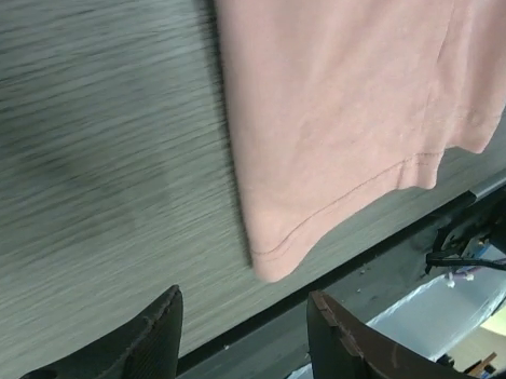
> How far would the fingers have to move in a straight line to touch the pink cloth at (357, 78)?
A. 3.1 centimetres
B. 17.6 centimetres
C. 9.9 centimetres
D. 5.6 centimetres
C. 9.9 centimetres
